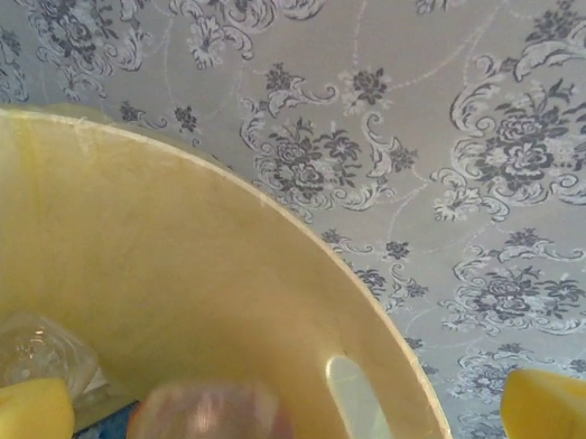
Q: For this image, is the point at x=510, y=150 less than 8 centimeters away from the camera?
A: No.
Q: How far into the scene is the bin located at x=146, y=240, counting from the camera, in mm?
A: About 197 millimeters.
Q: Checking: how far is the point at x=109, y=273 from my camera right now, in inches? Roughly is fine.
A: Roughly 9 inches.
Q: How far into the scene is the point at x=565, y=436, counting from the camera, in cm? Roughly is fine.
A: Its depth is about 7 centimeters.
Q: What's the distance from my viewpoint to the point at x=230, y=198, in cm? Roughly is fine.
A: 16 centimeters.
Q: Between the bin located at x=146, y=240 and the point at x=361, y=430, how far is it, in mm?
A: Straight line: 126 millimeters.
